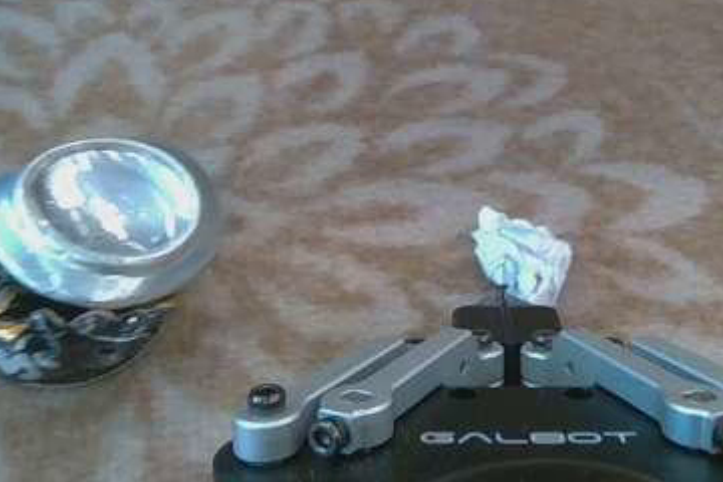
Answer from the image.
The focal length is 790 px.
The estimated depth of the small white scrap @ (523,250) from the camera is 27.2 centimetres.
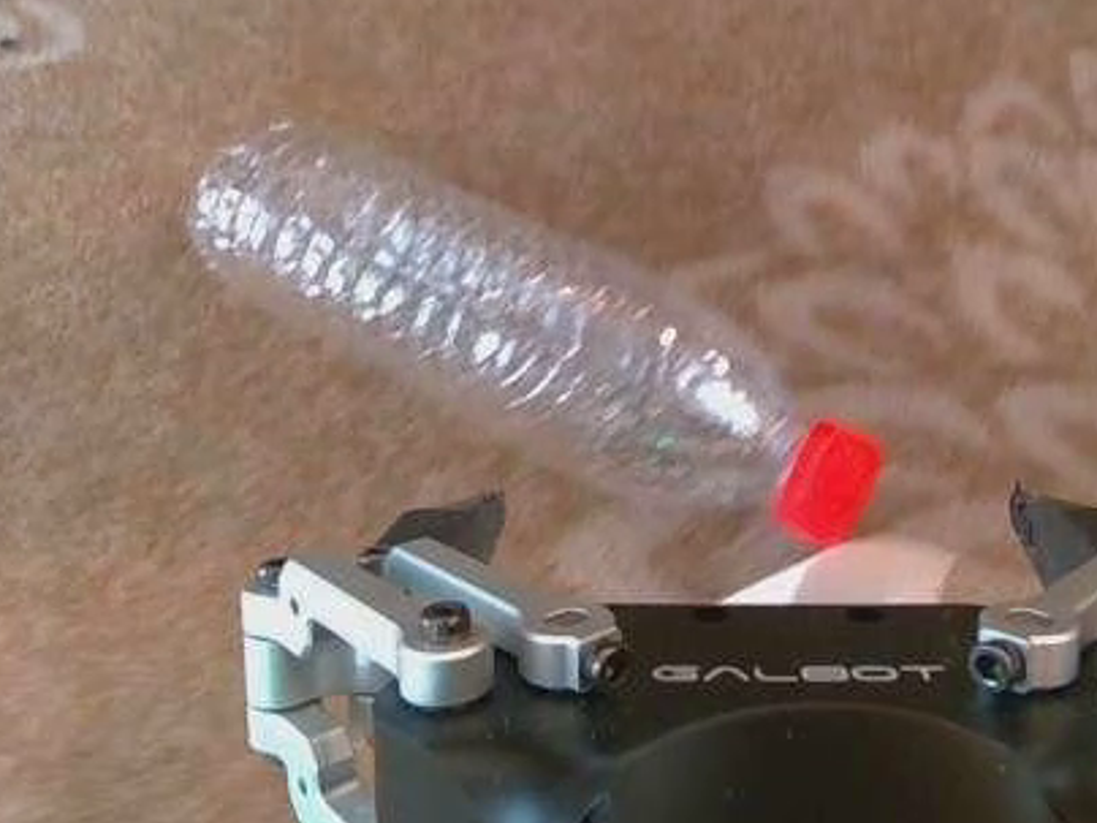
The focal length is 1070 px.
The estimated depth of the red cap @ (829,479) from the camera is 27.6 centimetres.
